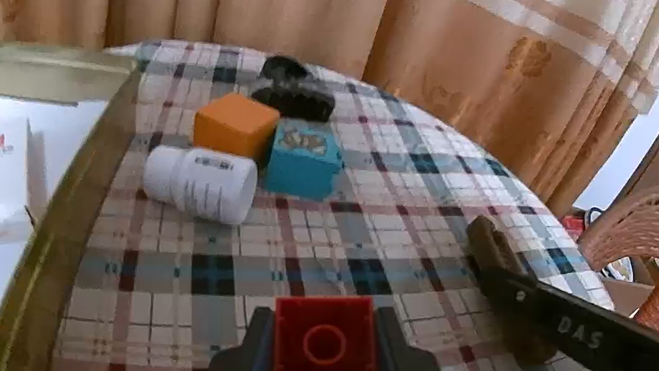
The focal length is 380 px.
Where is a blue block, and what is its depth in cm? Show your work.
Pixel: (303, 166)
Edge pixels: (271, 152), (341, 169)
Span in the image = √((341 − 271)² + (169 − 152)²) = 72 px
Actual span ≈ 4.2 cm
Depth = focal length × actual span ÷ span in the image = 380 × 4.2 ÷ 72 = 22.2 cm
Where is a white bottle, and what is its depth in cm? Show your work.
Pixel: (206, 183)
Edge pixels: (191, 213), (207, 149)
Span in the image = √((207 − 191)² + (213 − 149)²) = 66 px
Actual span ≈ 3.3 cm
Depth = focal length × actual span ÷ span in the image = 380 × 3.3 ÷ 66 = 19.0 cm
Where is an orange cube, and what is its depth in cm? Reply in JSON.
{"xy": [234, 123], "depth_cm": 20.5}
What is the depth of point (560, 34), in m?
0.503
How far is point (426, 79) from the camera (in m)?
0.563
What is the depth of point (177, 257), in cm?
17.9
